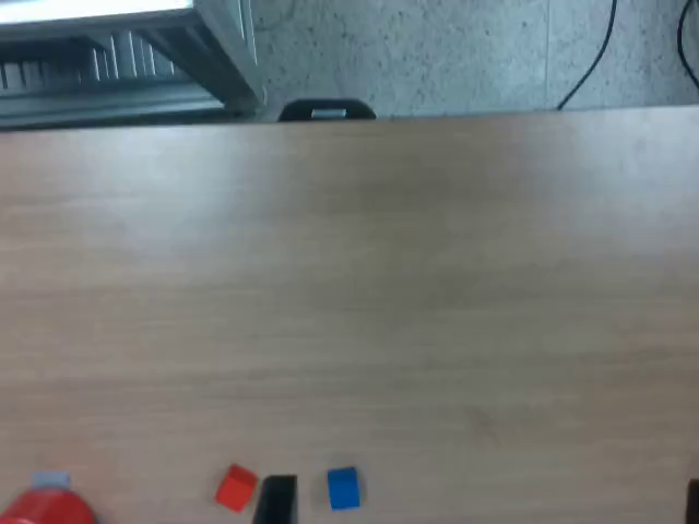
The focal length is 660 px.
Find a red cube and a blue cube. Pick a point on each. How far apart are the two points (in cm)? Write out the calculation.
Red cube: pixel (236, 488), depth ~ 56.4 cm
Blue cube: pixel (343, 480), depth ~ 57.4 cm
Offset in the image plane ~ 9.0 cm
Depth offset = 57.4 - 56.4 = 1.0 cm
Straight-line distance = sqrt(offset in the image plane**2 + depth offset**2) = sqrt(9.0**2 + 1.0**2) = 9.1 cm
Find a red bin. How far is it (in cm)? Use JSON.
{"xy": [39, 504], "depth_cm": 54.2}
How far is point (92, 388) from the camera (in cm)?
57.4
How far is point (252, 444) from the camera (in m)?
0.587
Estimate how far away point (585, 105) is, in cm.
128.3
